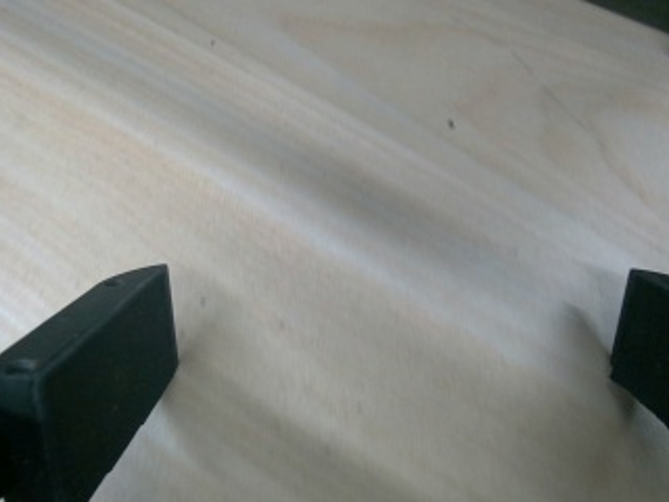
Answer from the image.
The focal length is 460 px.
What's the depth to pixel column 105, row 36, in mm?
211 millimetres
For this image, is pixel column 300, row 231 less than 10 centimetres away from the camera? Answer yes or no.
no
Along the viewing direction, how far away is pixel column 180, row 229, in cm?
17.6 centimetres
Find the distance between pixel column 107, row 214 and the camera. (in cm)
18.0 centimetres
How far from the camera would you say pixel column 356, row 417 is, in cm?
14.9 centimetres
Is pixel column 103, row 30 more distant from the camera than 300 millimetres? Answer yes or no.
no
